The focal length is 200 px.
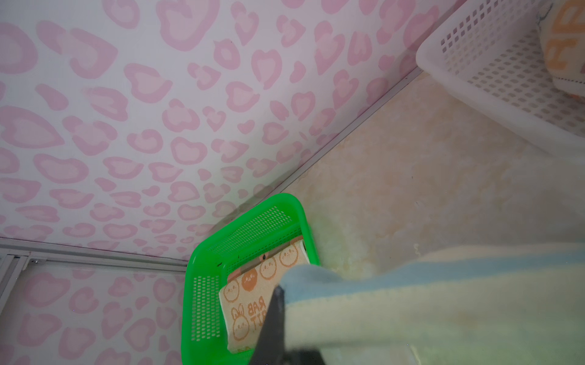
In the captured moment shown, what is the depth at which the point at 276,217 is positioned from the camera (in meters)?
0.472

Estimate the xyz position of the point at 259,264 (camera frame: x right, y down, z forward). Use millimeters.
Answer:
(-58, 177, 470)

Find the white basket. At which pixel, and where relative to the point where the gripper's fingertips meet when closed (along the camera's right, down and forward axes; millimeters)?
[494,72], offset (362, -228, 259)

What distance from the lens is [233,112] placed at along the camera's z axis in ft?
1.350

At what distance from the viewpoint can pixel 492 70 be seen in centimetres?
35.5

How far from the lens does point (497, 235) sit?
11.29 inches

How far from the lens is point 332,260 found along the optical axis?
0.414 metres

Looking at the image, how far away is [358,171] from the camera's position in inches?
17.61

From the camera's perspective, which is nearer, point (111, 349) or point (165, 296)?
point (111, 349)

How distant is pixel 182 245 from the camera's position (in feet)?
2.170

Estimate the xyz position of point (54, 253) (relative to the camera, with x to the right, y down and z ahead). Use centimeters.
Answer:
(-54.9, 15.9, 48.5)

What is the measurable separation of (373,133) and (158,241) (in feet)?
2.126

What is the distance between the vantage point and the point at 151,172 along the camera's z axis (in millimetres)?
446

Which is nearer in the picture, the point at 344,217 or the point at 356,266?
the point at 356,266

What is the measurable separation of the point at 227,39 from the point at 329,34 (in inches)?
7.05

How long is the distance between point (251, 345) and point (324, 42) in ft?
1.872

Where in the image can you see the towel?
(443,300)

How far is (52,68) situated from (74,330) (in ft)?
1.699

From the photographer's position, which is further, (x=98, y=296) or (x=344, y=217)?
(x=98, y=296)
